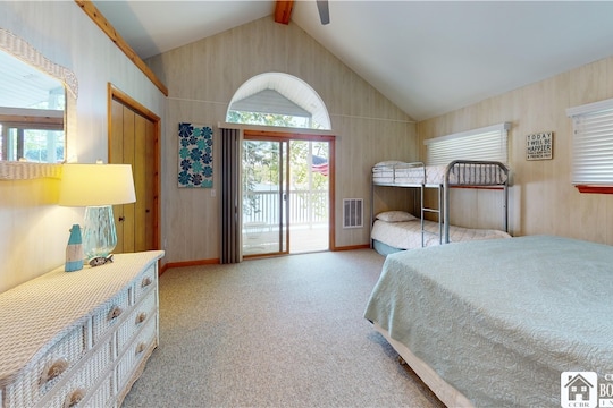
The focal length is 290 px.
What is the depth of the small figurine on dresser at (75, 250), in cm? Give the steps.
Edge pixels: (74, 224), (74, 271)
True size ≈ 26.2 cm
Apparent size = 271 − 224 = 47 px
Distance = focal length × true size ÷ apparent size = 290 × 26.2 ÷ 47 = 161.7 cm
